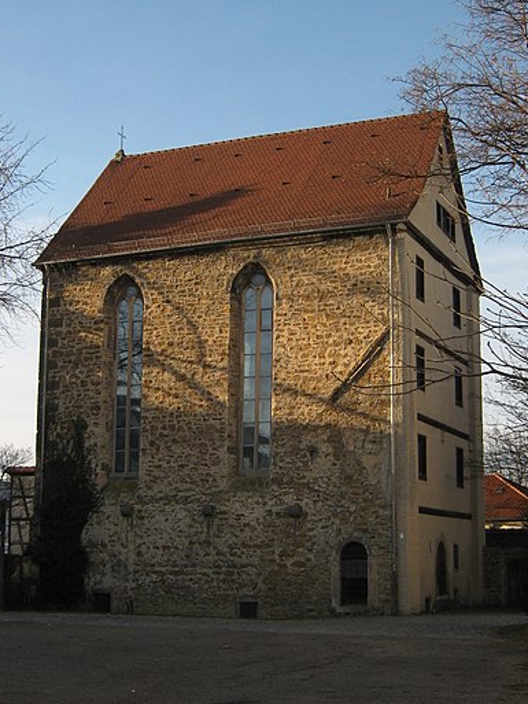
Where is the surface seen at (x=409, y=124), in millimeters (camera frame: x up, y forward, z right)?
(6153, 29688, 3930)

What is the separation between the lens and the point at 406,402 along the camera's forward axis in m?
25.6

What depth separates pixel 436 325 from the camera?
28884 millimetres

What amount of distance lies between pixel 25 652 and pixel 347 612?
37.1ft

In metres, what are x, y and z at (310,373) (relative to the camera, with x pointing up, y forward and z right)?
(-0.52, 26.13, 1.11)

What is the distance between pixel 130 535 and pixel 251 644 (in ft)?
36.4

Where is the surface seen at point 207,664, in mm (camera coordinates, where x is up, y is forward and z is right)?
(-3914, 13693, -704)

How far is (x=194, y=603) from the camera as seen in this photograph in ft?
87.3

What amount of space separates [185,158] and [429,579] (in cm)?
1439

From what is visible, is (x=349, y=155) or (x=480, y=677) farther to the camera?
(x=349, y=155)

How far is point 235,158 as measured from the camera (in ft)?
104

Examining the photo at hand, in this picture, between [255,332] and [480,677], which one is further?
[255,332]

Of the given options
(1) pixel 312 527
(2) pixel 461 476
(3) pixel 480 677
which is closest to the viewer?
(3) pixel 480 677

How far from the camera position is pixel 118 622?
896 inches

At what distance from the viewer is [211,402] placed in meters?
27.2

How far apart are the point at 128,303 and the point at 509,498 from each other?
2210cm

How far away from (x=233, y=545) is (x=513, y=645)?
10.8m

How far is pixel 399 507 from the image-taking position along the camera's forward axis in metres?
24.8

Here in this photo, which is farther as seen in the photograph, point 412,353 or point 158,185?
point 158,185

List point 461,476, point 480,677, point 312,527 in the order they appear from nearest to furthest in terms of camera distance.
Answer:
point 480,677 < point 312,527 < point 461,476

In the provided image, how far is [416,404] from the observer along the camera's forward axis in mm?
26384

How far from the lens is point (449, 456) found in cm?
2926

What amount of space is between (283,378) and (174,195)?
7.20m
